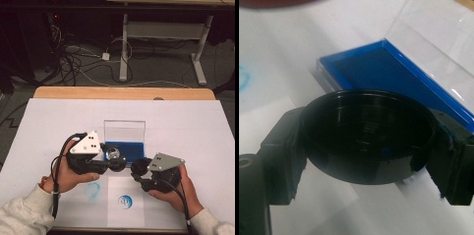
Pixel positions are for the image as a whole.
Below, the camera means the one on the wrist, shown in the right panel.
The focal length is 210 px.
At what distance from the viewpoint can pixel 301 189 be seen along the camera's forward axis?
14.0cm

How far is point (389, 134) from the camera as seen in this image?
0.101 m

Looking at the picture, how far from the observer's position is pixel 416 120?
3.94 inches

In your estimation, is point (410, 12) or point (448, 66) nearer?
point (448, 66)

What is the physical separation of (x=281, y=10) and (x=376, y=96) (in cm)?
23.2

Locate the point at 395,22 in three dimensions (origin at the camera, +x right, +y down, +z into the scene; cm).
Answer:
(5.3, -13.1, 29.8)

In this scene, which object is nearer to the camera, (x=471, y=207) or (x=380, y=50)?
(x=471, y=207)

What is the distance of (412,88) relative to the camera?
0.648 feet

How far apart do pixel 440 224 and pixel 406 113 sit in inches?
3.49

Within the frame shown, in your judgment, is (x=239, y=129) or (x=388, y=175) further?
(x=239, y=129)

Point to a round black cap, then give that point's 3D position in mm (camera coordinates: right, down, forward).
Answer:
[367, 134], at (5, 8, 100)

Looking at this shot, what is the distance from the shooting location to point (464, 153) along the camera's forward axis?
0.071 meters

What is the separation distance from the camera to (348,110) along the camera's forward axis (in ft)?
0.353

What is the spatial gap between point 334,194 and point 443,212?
75 millimetres

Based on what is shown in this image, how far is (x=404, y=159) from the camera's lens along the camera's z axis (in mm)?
74

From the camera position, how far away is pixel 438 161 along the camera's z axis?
86 mm

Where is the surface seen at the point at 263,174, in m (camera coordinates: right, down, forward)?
(-0.027, 0.017, 0.061)
